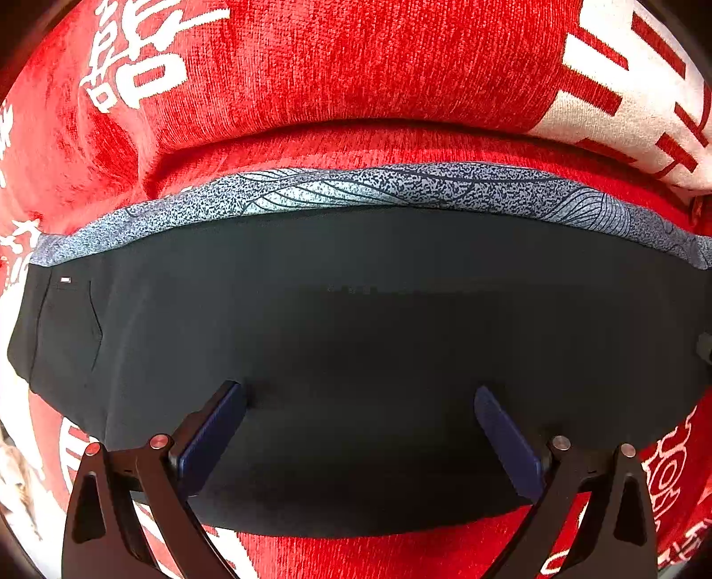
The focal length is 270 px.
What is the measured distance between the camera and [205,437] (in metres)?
0.074

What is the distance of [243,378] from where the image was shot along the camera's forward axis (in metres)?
0.127

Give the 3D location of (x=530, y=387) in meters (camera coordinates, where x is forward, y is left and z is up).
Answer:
(0.112, -0.089, -0.048)

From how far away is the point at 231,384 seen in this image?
0.104m

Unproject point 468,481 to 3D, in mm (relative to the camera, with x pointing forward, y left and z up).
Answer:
(100, -54, -91)

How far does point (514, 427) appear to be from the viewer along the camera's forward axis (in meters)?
0.072

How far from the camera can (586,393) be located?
0.344 ft

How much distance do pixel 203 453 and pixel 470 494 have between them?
11.9 cm

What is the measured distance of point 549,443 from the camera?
0.060 m

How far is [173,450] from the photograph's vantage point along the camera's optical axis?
6.0cm

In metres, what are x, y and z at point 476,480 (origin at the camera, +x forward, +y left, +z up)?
(0.099, -0.058, -0.091)

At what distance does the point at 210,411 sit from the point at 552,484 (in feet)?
0.372

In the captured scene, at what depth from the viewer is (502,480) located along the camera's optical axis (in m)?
0.097

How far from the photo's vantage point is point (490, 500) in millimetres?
94
